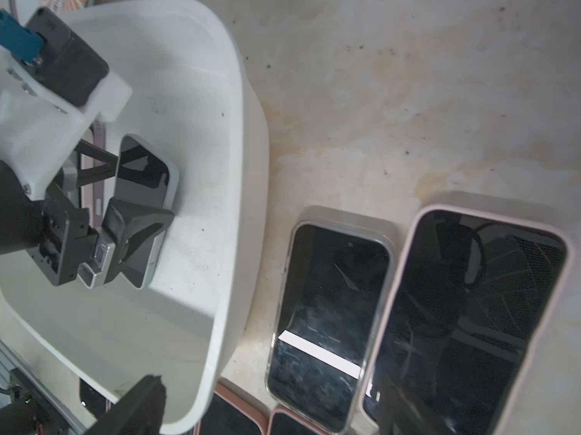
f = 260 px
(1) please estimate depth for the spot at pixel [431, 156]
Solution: ~17.4 cm
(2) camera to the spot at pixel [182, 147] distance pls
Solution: ~25.6 cm
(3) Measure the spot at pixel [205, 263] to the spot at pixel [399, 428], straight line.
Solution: ~21.3 cm
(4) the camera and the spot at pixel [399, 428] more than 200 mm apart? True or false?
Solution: false
